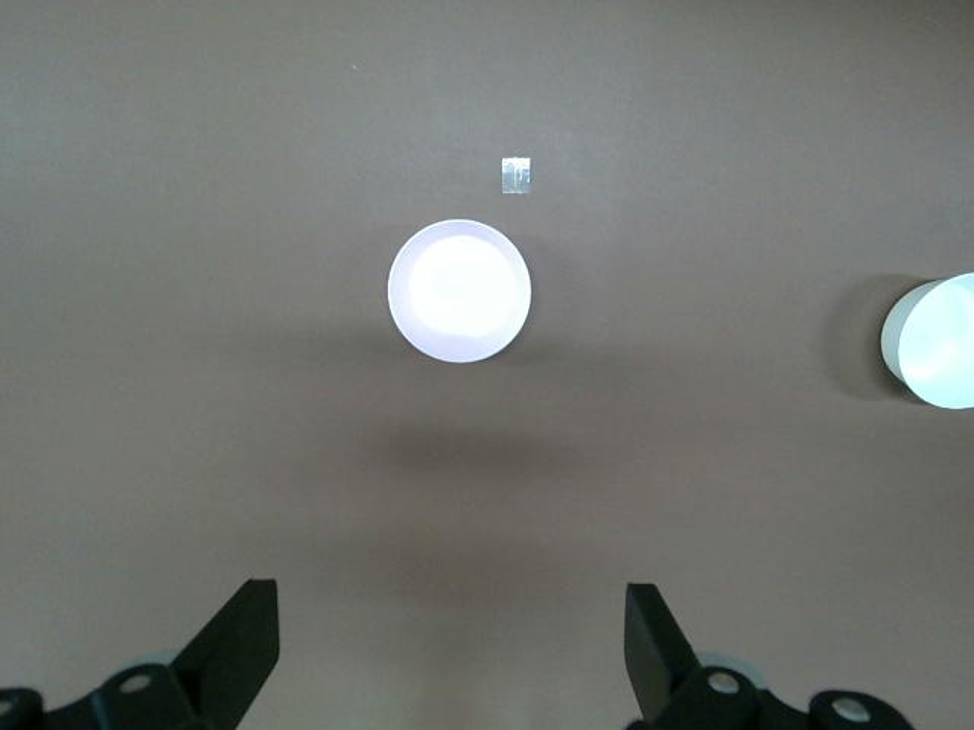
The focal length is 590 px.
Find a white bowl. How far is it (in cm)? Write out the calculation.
Pixel: (458, 277)
Endpoints: (409, 240), (510, 341)
Size in the image = sqrt((510 - 409)**2 + (341 - 240)**2) = 143 px
True size ~ 12.4 cm
Depth = focal length * true size / size in the image = 590 * 12.4 / 143 = 51.2 cm
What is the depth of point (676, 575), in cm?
59.3
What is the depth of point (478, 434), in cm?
56.5
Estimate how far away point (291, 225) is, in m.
0.521
